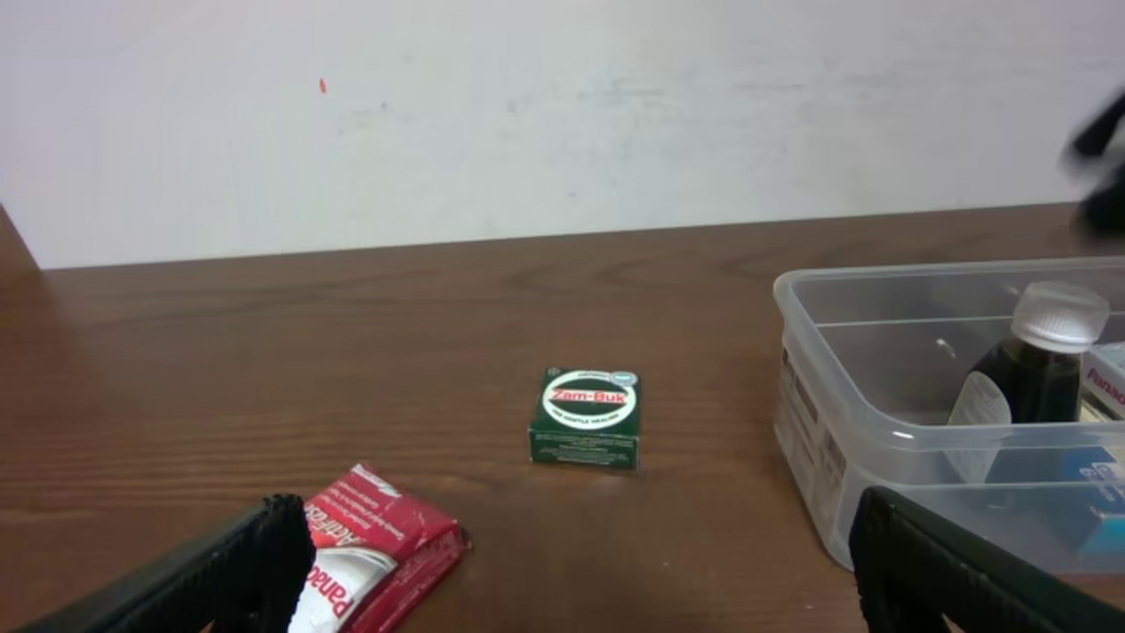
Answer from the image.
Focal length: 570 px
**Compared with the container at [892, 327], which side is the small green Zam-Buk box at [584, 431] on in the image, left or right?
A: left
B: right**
A: left

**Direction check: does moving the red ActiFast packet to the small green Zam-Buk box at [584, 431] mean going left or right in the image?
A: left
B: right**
B: right

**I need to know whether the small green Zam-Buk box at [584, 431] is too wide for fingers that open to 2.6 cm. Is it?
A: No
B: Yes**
B: Yes

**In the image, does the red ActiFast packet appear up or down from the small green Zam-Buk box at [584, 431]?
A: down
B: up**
A: down

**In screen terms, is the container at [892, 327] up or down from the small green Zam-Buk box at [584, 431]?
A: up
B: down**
A: up

